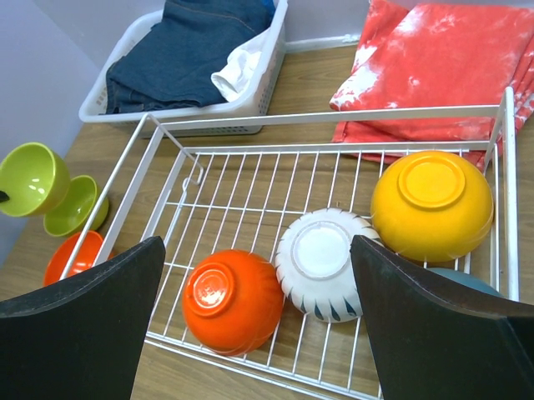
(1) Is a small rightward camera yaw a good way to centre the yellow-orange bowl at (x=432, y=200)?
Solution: yes
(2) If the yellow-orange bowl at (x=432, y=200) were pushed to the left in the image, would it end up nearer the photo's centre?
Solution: yes
